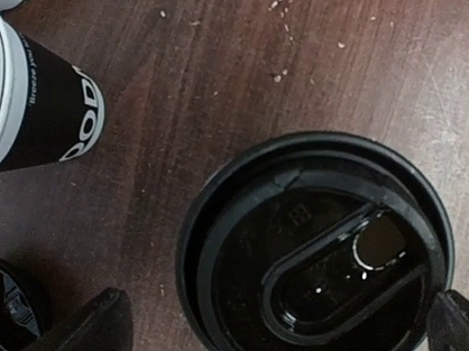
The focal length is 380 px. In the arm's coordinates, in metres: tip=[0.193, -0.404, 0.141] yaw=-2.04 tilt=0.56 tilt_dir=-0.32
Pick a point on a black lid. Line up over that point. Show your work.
Black lid: pixel (315, 256)
Where the gripper would land: (283, 309)
Offset right in the picture: about 0.009 m
Offset up in the picture: about 0.017 m
Picture right, in the arm's axes = (cos(yaw), sin(yaw)) = (cos(-2.04), sin(-2.04)) = (-0.452, -0.892)
Picture up, in the arm's axes = (-sin(yaw), cos(yaw)) = (0.892, -0.452)
Move = offset right * picture right + offset up * picture up = 0.009 * (-0.452, -0.892) + 0.017 * (0.892, -0.452) = (0.011, -0.016) m
Goal = tip + move = (0.193, -0.404) + (0.011, -0.016) = (0.204, -0.420) m
Length of the move = sqrt(0.011^2 + (-0.016)^2) = 0.019 m
Lined up before moving (within 0.02 m)? 0.019 < 0.02, so yes
